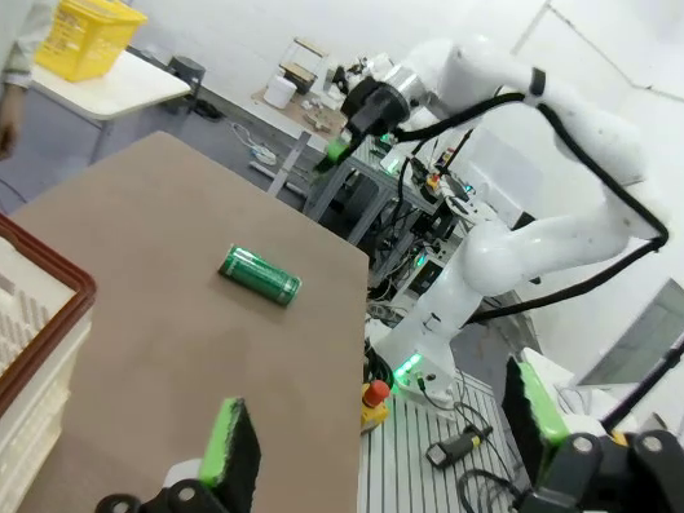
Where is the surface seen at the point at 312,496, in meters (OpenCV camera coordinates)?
(-0.036, 0.281, 0.499)

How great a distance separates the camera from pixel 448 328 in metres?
0.965

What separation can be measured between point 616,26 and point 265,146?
3028 mm

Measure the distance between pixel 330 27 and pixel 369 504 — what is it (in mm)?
3395

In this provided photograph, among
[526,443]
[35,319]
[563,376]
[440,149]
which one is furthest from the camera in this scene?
[440,149]

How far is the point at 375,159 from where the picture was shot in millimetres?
2451

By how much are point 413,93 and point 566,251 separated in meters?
0.399

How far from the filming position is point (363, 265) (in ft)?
3.537

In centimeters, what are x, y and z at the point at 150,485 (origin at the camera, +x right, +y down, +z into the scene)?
(-18.9, 22.5, 39.8)

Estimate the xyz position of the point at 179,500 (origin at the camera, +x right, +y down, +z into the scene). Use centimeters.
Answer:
(-3.4, 5.1, 8.6)

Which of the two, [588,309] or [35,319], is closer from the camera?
[35,319]

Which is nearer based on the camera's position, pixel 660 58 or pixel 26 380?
pixel 26 380

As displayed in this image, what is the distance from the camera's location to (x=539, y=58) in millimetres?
3186

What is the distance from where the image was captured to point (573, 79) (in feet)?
10.552

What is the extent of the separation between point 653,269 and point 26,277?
290.4cm

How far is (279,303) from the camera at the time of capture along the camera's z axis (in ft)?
2.541

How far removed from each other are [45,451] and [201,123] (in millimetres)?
3526

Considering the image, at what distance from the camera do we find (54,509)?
0.316m

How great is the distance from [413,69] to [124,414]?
0.669 meters

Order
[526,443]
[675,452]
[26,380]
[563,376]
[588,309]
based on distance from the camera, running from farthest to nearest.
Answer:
[588,309], [563,376], [26,380], [526,443], [675,452]

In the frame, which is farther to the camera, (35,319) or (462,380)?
(462,380)

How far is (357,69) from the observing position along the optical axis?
2.448 metres

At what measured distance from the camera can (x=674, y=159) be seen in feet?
8.031
